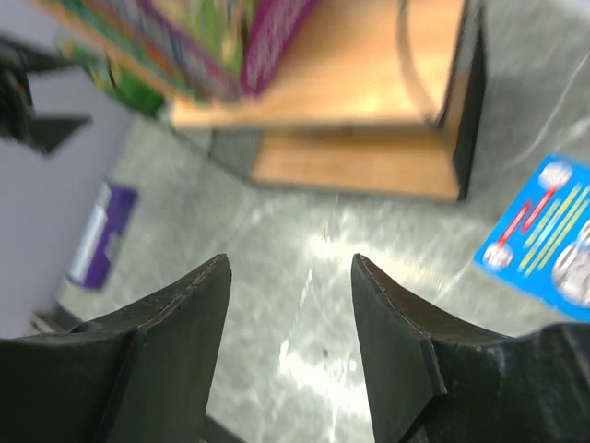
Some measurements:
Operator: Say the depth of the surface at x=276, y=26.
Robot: 31.6cm.
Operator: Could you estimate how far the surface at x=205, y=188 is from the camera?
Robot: 57.7cm.
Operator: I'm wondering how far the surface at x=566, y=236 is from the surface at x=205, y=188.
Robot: 47.1cm.
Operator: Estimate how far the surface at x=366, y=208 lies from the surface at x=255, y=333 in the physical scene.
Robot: 20.9cm.
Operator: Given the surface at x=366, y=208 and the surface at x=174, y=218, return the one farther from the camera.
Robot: The surface at x=174, y=218.
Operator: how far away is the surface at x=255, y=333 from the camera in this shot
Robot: 45.6cm.
